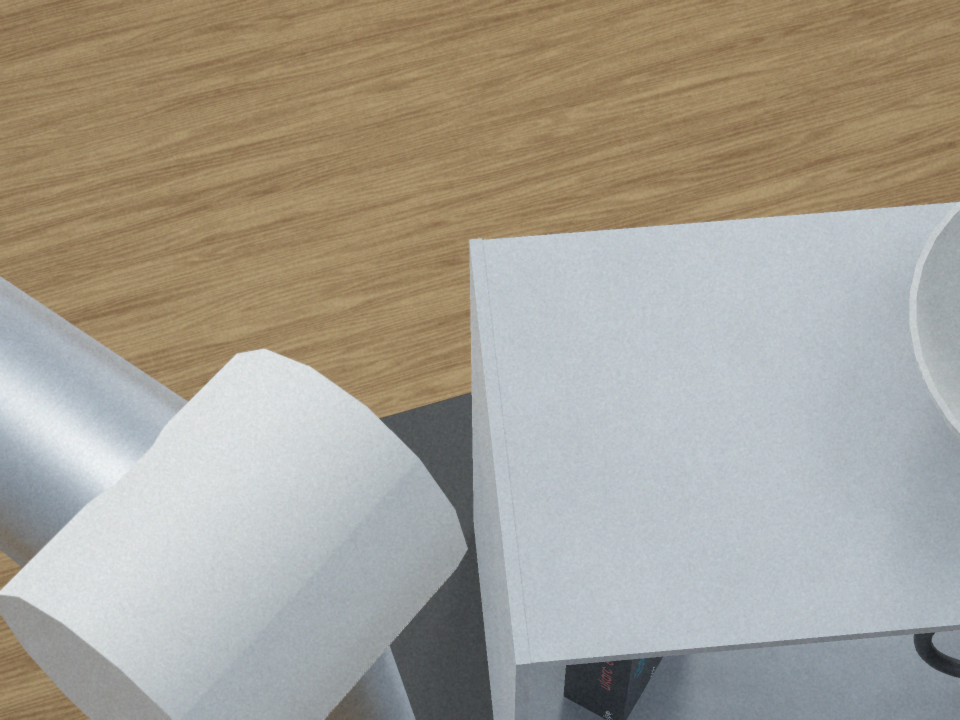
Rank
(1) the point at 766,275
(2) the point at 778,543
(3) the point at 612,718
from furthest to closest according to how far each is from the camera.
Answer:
(3) the point at 612,718 → (1) the point at 766,275 → (2) the point at 778,543

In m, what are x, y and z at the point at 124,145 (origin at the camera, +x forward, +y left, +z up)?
(2.308, 0.410, 0.248)

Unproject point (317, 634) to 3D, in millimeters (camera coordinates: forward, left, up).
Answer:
(600, 49, -82)

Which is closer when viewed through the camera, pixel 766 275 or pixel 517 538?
pixel 517 538

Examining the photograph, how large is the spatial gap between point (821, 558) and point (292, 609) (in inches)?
12.86

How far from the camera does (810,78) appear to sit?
7.726 feet

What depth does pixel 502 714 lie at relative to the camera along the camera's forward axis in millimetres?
1002

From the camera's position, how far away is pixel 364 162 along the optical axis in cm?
229.4

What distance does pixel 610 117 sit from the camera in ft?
7.631

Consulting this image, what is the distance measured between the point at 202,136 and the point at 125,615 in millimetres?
1780

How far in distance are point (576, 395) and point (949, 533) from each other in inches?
6.79

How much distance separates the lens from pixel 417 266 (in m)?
2.219

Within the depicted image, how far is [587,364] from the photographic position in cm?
90.1

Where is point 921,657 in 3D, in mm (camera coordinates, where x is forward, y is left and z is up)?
(1101, -243, -164)

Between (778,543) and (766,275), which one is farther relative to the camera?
(766,275)

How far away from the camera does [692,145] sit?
2304 mm

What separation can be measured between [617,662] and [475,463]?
0.132 metres

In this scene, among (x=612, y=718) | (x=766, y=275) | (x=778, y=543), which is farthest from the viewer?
(x=612, y=718)

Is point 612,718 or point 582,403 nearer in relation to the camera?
point 582,403

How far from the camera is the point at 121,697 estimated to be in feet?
1.968

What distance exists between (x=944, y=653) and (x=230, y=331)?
1.183 meters

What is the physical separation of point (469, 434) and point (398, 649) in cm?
14.7

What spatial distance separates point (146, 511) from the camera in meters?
0.600
